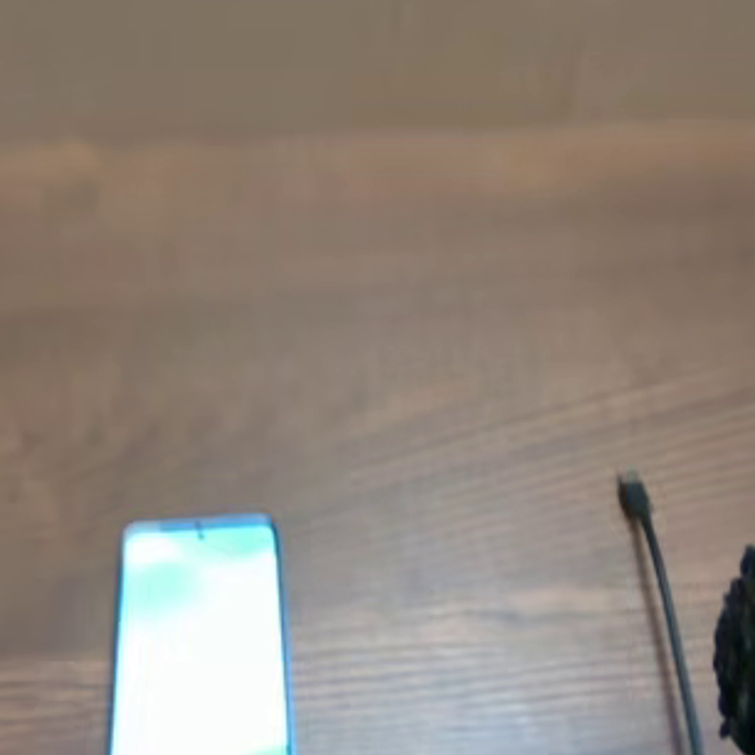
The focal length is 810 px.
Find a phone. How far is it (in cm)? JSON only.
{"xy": [198, 640], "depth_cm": 35.5}
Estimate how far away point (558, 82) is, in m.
0.626
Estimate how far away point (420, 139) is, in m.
0.620
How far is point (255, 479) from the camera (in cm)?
41.9
